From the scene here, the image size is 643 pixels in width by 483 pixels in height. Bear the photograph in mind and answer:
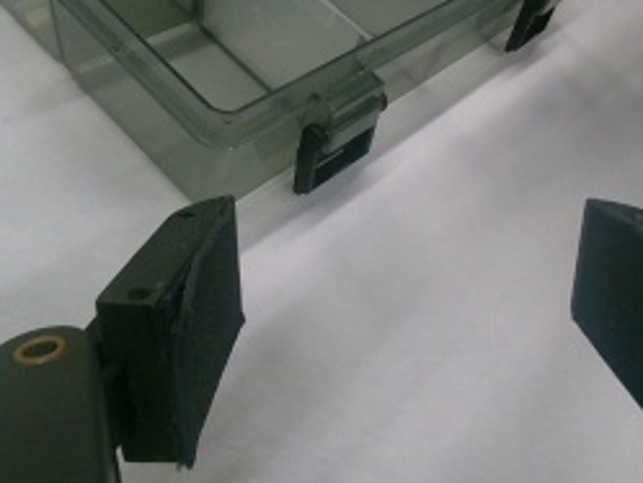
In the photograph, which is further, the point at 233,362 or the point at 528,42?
the point at 528,42

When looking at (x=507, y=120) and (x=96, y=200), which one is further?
(x=507, y=120)

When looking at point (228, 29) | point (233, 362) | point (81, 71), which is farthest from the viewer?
point (228, 29)

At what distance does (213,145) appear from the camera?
119 millimetres

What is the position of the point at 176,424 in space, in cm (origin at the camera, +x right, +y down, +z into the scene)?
(-1.9, 2.4, 7.6)

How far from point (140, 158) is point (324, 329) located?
2.68 inches

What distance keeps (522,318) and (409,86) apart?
0.277 ft

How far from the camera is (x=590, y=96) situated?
0.716 feet

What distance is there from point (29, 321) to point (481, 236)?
0.122m

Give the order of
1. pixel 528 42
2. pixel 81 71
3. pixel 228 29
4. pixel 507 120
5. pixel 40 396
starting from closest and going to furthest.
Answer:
pixel 40 396 → pixel 81 71 → pixel 228 29 → pixel 507 120 → pixel 528 42

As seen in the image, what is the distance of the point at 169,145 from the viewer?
13.9cm

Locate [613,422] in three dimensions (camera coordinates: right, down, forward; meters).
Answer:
(0.078, 0.048, 0.145)

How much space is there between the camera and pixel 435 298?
15.2cm

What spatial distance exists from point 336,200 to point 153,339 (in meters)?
0.097

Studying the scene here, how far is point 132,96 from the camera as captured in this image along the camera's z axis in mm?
138

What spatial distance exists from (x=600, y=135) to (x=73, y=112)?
0.597 ft

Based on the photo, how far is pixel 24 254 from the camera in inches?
5.26

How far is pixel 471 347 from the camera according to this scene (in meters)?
0.147

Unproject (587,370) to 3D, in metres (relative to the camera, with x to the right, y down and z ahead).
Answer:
(0.074, 0.036, 0.151)

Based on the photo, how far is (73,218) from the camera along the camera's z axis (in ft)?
0.463

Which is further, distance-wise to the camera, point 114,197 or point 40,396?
point 114,197

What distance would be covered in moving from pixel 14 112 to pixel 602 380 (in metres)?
0.176

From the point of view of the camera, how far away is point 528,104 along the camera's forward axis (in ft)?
0.678
